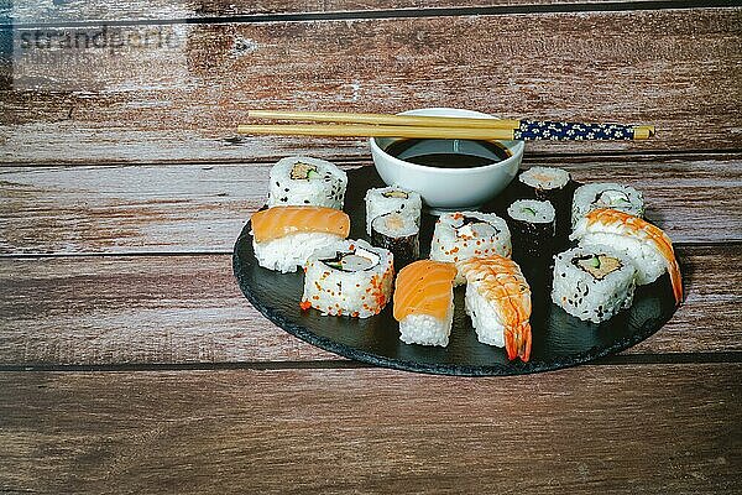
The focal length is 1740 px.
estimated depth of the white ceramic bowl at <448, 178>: 946 millimetres.
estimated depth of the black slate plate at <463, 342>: 857 millimetres.
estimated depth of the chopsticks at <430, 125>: 975 millimetres.
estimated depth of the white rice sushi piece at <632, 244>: 905 millimetres.
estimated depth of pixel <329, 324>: 869 millimetres.
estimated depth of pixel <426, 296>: 852 millimetres.
